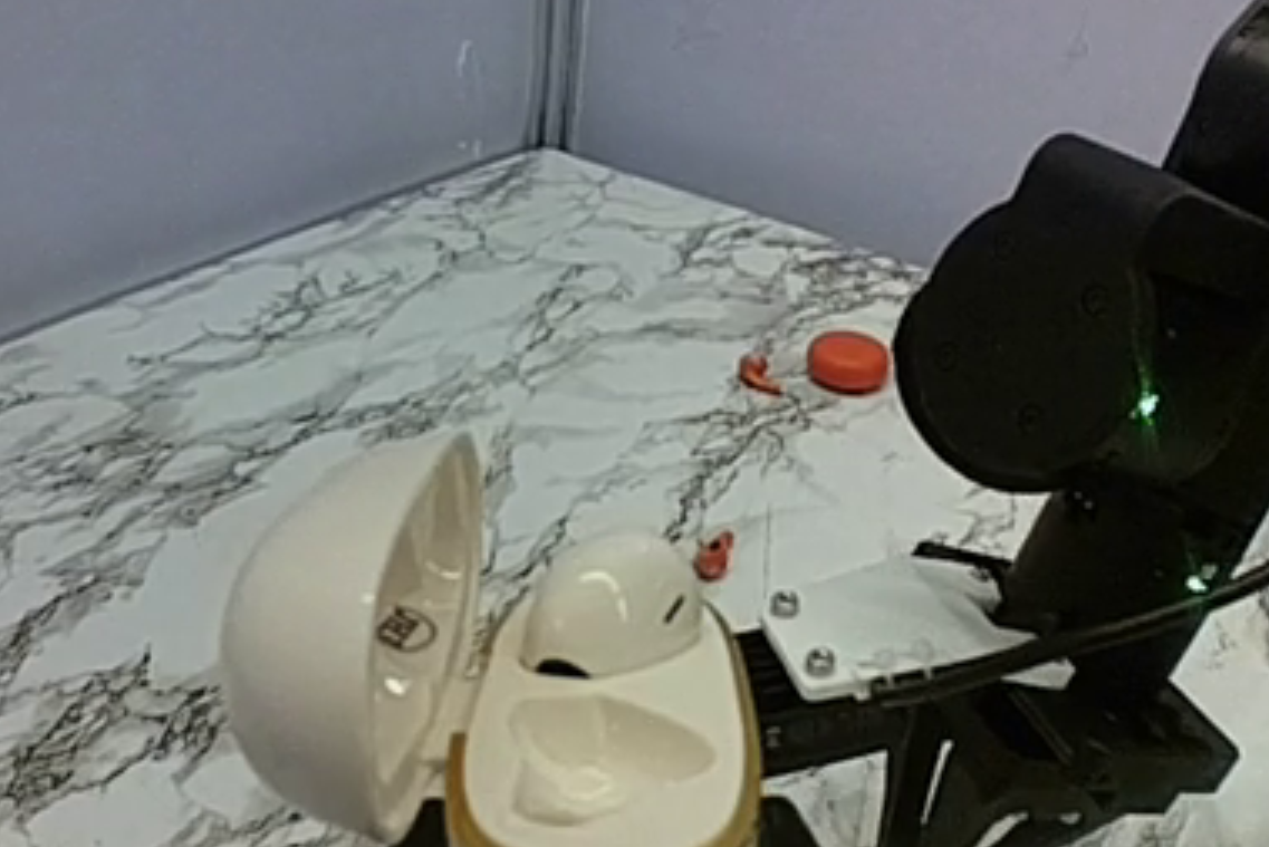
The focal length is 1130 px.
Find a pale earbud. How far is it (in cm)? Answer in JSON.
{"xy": [621, 607], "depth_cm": 9.5}
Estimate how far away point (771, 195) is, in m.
0.935
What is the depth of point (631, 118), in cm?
100.3
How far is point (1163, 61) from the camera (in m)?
0.705
